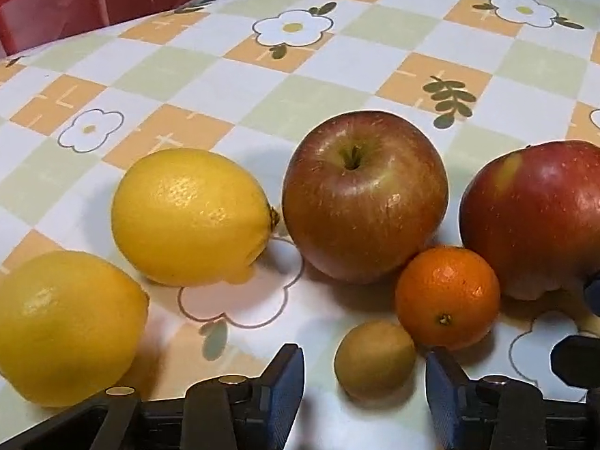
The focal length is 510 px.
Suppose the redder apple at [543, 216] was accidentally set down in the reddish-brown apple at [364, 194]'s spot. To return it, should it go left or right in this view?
right

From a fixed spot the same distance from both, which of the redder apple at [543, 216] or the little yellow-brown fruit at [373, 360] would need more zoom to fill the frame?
the little yellow-brown fruit

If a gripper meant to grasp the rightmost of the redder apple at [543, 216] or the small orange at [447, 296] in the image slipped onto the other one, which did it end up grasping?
the small orange

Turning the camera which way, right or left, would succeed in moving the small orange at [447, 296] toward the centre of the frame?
right

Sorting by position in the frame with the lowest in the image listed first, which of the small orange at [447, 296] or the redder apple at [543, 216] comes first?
the small orange

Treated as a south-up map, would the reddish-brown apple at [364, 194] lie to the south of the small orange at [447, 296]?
yes

